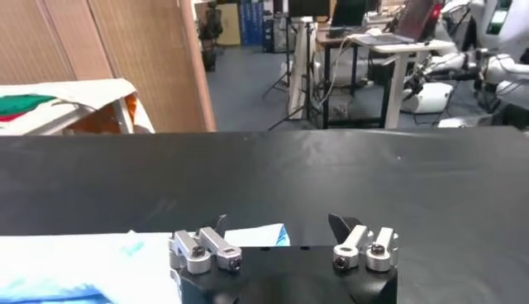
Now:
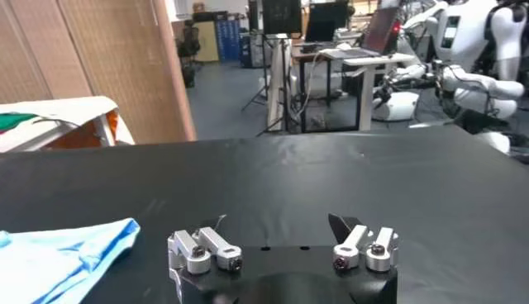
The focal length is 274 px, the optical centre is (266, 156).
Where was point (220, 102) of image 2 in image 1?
[240, 88]
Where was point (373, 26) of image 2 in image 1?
[409, 9]
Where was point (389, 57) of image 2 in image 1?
[426, 44]
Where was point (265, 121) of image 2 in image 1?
[286, 109]
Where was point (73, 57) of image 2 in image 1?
[96, 38]
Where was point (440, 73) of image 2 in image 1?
[485, 64]
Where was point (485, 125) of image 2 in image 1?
[528, 123]
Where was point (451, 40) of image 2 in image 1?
[500, 25]
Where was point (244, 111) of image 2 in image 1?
[264, 98]
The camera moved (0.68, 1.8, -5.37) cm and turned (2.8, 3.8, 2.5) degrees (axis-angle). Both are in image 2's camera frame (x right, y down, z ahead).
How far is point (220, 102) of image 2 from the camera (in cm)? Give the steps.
Match in image 1: (240, 88)
Lens distortion: small
Without the rotation = (240, 88) rotated by (-2.8, -3.8, -2.5) degrees = (219, 103)
Disparity in x = 219 − 220 = -1 px, too small to triangulate
Depth by eye ≈ 394.8 cm
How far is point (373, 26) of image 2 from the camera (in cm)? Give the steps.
Match in image 1: (409, 9)
Lens distortion: small
Without the rotation = (409, 9) rotated by (-2.8, -3.8, -2.5) degrees = (378, 25)
Disparity in x = 378 − 373 = 5 px, too small to triangulate
Depth by eye ≈ 176.5 cm
